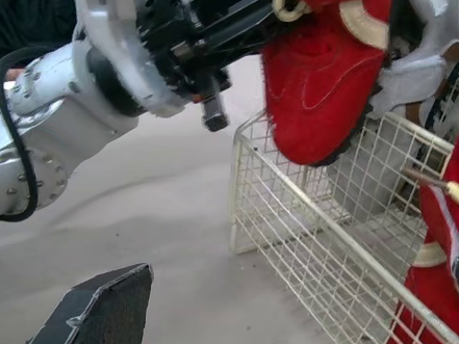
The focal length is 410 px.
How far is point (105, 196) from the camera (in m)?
0.358
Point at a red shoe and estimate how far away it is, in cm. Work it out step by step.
Location: (322, 68)
Edges: (314, 164), (329, 6)
Apparent size = √((329 - 314)² + (164 - 6)²) = 159 px
Physical size ≈ 8.1 cm
Depth = focal length × physical size / apparent size = 410 × 8.1 / 159 = 20.9 cm
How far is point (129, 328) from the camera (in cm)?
8.6
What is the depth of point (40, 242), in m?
0.303
